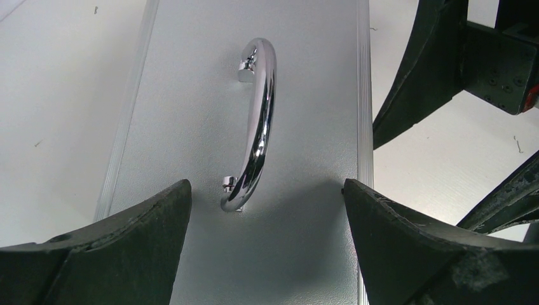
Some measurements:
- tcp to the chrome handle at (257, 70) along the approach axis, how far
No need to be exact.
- 0.03 meters more.
